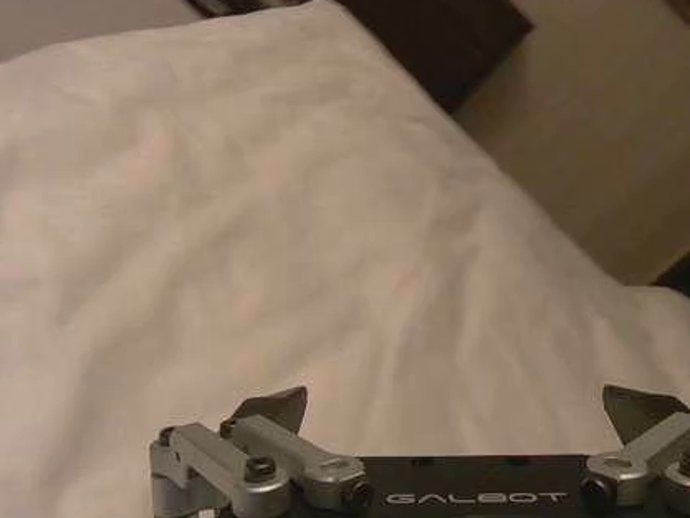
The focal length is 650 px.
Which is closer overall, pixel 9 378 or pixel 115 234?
pixel 9 378

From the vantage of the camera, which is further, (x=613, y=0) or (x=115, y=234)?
(x=613, y=0)

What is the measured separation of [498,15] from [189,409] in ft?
8.466

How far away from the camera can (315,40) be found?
1177 millimetres

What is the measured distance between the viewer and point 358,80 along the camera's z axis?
1154 millimetres

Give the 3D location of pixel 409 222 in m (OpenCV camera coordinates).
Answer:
(0.083, -0.046, 0.825)

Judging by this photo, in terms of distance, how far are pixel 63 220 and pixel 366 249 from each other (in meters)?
0.334

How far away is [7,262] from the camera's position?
0.398 metres

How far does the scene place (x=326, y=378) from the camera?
0.506 m

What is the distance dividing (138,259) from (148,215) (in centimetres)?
5.0

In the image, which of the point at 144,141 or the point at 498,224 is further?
the point at 498,224

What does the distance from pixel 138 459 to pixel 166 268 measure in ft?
0.498

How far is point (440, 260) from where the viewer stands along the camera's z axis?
80.6 cm

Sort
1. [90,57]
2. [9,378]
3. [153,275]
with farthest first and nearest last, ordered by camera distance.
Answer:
[90,57] → [153,275] → [9,378]

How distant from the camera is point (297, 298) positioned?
0.560m

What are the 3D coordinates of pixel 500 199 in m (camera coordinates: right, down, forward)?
(0.304, -0.116, 1.246)

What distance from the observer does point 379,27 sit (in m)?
2.740

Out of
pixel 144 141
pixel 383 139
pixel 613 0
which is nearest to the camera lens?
pixel 144 141

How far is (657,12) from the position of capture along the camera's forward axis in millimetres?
2918

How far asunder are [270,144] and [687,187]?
3.125 metres

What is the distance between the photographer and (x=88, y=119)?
21.62 inches

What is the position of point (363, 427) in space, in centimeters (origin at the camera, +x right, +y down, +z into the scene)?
(1.4, 12.5, 48.5)

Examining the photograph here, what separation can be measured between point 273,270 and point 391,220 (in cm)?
26.5
